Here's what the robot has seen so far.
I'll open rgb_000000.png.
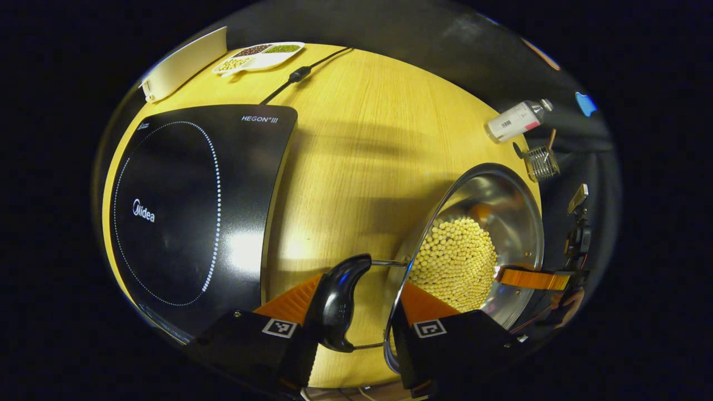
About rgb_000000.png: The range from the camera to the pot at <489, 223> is 192 mm.
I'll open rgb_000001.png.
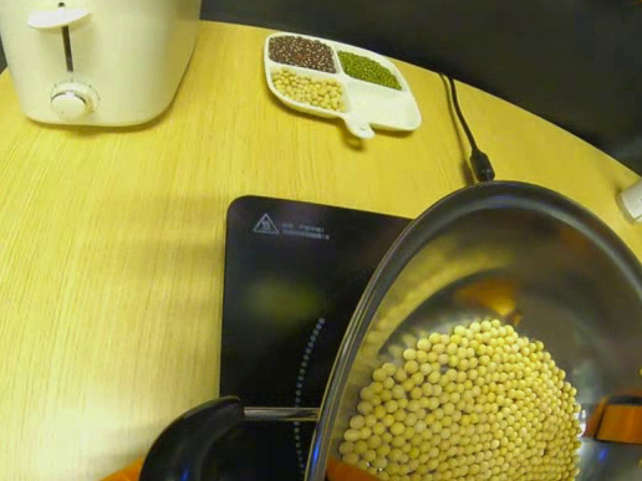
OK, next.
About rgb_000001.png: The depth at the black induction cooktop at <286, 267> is 205 mm.
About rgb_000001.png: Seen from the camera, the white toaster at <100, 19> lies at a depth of 177 mm.
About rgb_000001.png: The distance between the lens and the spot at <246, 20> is 401 mm.
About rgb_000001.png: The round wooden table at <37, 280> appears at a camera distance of 184 mm.
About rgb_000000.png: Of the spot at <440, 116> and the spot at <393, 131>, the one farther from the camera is the spot at <440, 116>.
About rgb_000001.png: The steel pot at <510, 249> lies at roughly 191 mm from the camera.
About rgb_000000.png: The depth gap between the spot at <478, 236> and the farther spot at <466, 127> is 57 mm.
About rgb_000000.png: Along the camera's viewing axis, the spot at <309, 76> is 188 mm out.
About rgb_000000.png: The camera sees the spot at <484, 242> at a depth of 194 mm.
